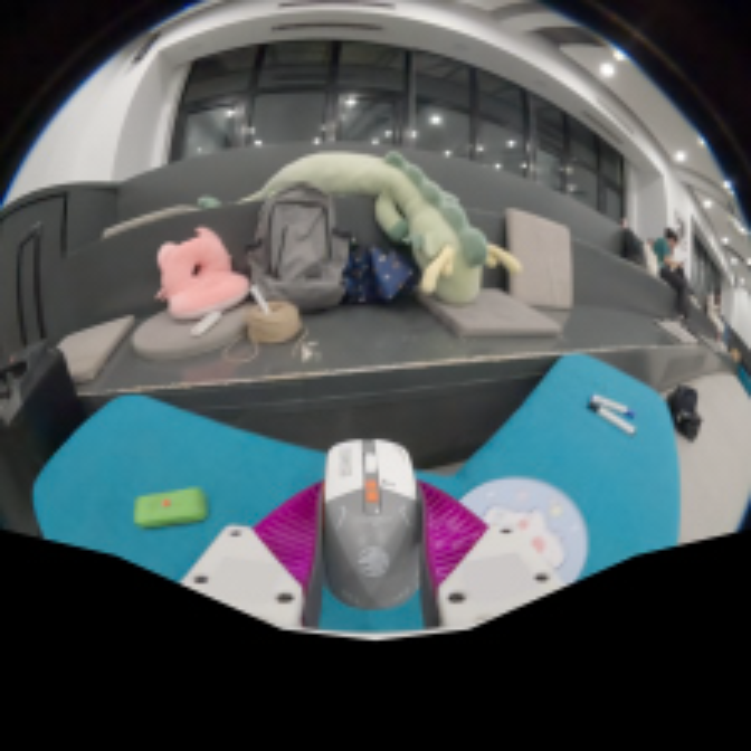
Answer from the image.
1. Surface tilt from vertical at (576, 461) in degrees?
around 90 deg
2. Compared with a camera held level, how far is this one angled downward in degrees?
around 30 deg
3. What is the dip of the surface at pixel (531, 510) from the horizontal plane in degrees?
around 2 deg
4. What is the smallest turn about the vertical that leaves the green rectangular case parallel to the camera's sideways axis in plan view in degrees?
around 25 deg
